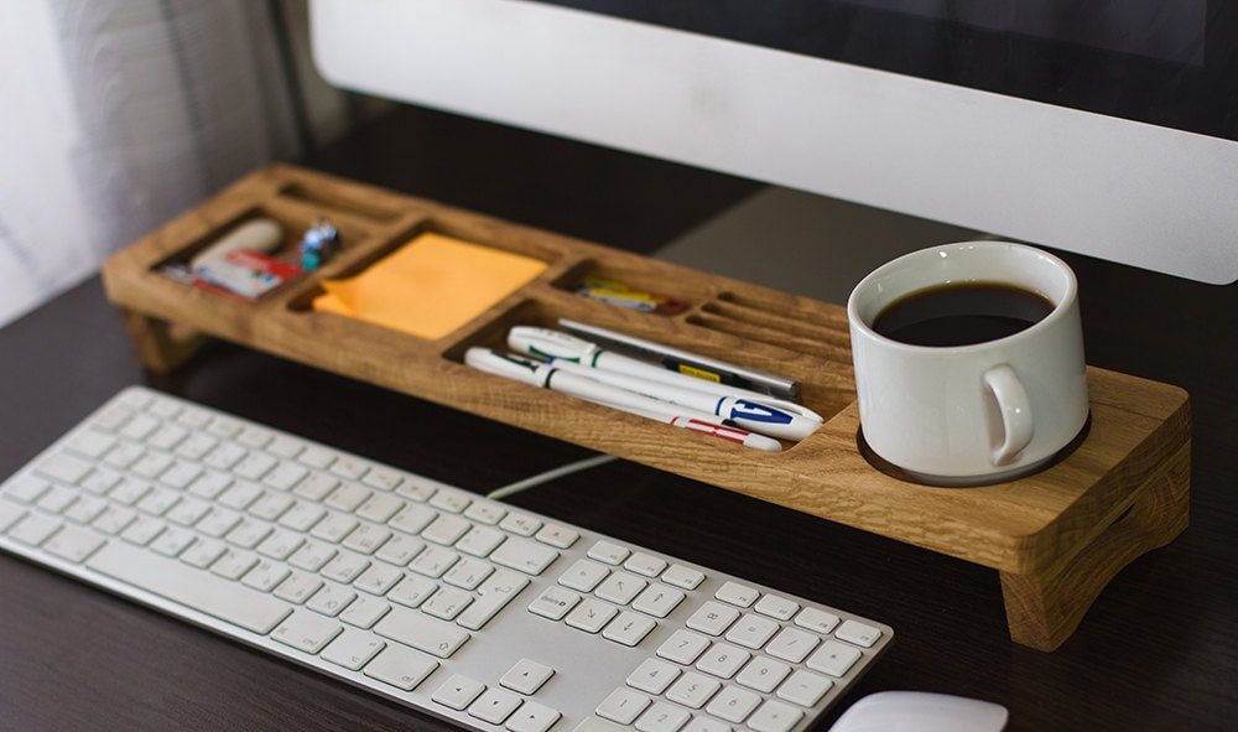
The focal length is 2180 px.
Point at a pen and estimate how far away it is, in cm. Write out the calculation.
Pixel: (608, 395)
Edges: (464, 353), (781, 447)
Apparent span = √((781 − 464)² + (447 − 353)²) = 331 px
Real span ≈ 13.3 cm
Distance = focal length × real span / apparent span = 2180 × 13.3 / 331 = 87.6 cm
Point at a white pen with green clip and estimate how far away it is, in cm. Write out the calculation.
Pixel: (666, 383)
Edges: (508, 333), (815, 430)
Apparent span = √((815 − 508)² + (430 − 333)²) = 322 px
Real span ≈ 12.7 cm
Distance = focal length × real span / apparent span = 2180 × 12.7 / 322 = 86.0 cm
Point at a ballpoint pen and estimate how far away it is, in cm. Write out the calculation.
Pixel: (644, 370)
Edges: (508, 331), (822, 420)
Apparent span = √((822 − 508)² + (420 − 331)²) = 326 px
Real span ≈ 13.3 cm
Distance = focal length × real span / apparent span = 2180 × 13.3 / 326 = 88.9 cm
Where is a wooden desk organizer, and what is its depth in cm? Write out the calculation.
Pixel: (719, 321)
Edges: (118, 254), (1180, 529)
Apparent span = √((1180 − 118)² + (529 − 254)²) = 1097 px
Real span ≈ 43.1 cm
Distance = focal length × real span / apparent span = 2180 × 43.1 / 1097 = 85.6 cm
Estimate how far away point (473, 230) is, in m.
0.992
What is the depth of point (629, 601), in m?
0.807
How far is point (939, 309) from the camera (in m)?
0.785
